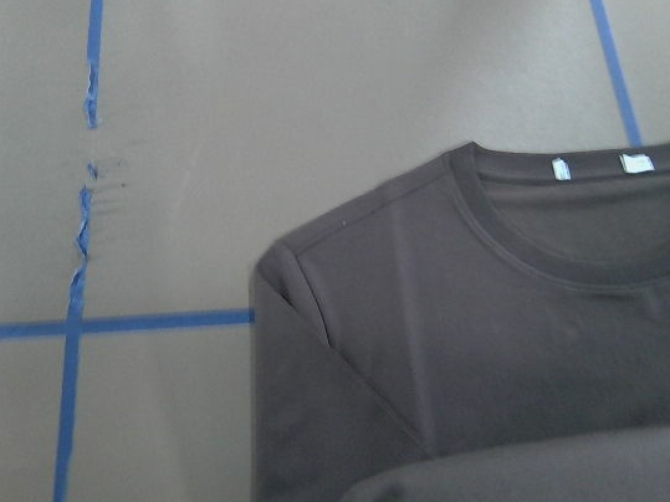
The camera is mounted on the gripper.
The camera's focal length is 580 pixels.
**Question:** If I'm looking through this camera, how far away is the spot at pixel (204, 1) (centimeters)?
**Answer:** 40.9

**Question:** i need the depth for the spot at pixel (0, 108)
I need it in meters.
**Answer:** 0.379

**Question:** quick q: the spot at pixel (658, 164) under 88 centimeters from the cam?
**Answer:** yes

